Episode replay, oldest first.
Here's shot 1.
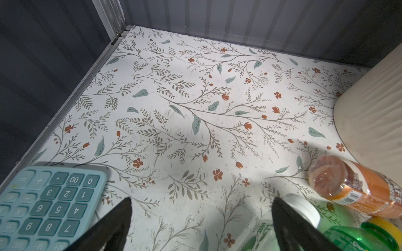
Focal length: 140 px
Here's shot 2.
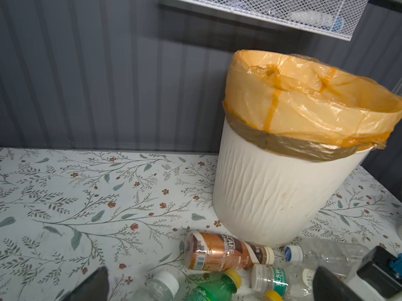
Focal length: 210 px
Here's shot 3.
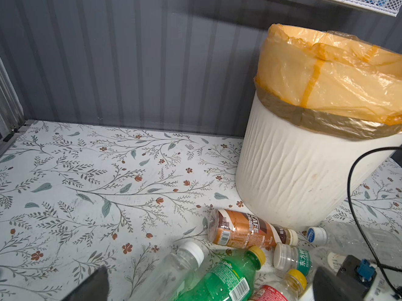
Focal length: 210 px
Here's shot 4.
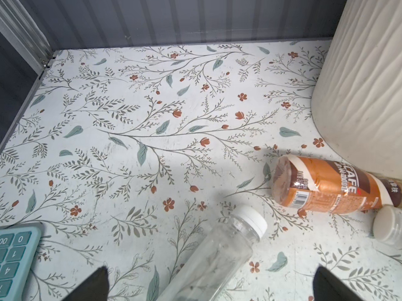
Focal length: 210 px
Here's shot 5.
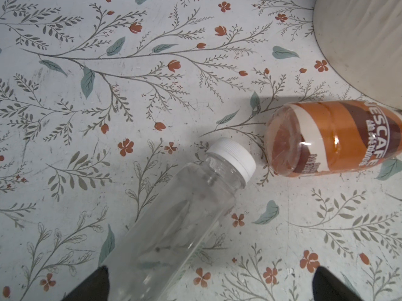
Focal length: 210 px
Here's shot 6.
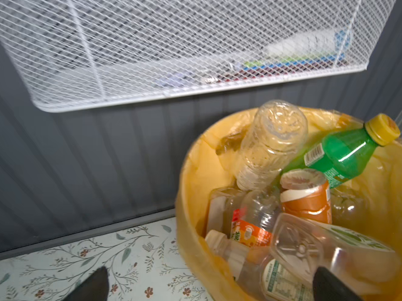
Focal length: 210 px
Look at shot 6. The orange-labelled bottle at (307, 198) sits nineteen centimetres from the gripper's fingertips.
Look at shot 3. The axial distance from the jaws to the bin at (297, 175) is twenty-two centimetres.
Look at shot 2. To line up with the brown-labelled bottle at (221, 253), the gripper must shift right.
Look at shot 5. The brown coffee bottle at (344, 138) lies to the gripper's right.
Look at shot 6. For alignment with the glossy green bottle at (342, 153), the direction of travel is right.
